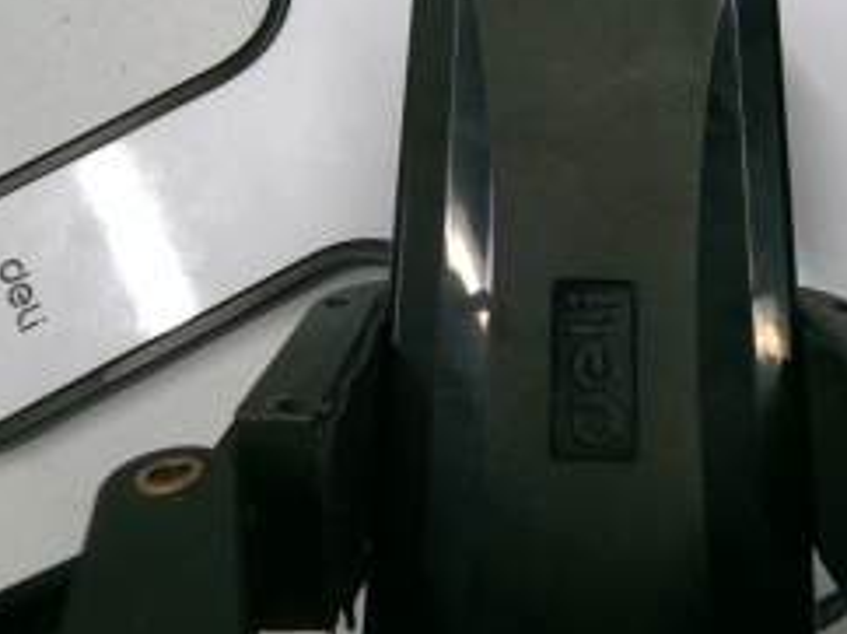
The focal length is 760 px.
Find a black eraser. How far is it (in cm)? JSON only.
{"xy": [586, 317], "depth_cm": 7.7}
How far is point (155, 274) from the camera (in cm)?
12.3
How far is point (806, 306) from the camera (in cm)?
8.2
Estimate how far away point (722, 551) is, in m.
0.071
